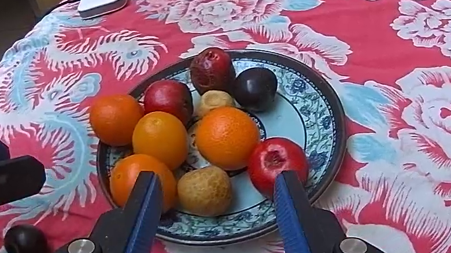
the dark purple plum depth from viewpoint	21 cm.
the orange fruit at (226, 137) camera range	18 cm.
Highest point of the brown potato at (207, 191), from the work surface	3 cm.
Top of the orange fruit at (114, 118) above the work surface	4 cm.
